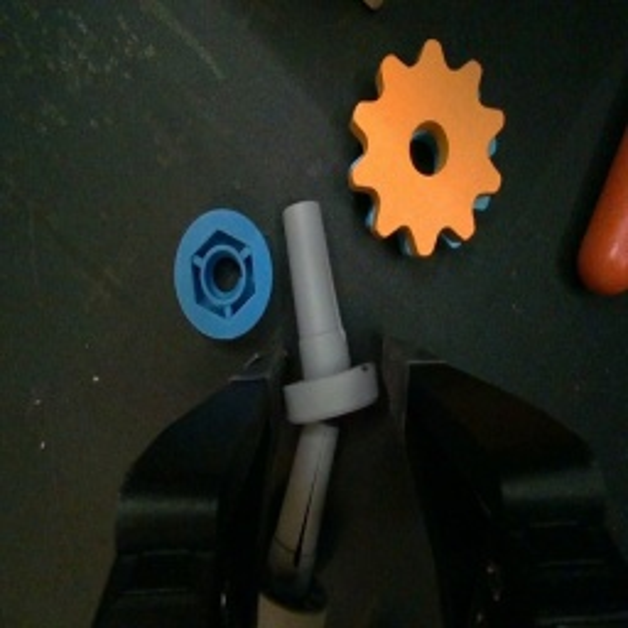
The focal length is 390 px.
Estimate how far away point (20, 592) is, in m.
0.138
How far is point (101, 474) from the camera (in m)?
0.138
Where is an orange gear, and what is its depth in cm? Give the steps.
Position in the image: (432, 104)
Edge pixels: (357, 111), (497, 186)
Apparent size = sqrt((497 - 357)^2 + (186 - 111)^2) = 159 px
Actual size: about 5.0 cm
Distance = focal length * actual size / apparent size = 390 * 5.0 / 159 = 12.3 cm
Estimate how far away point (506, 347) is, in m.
0.146
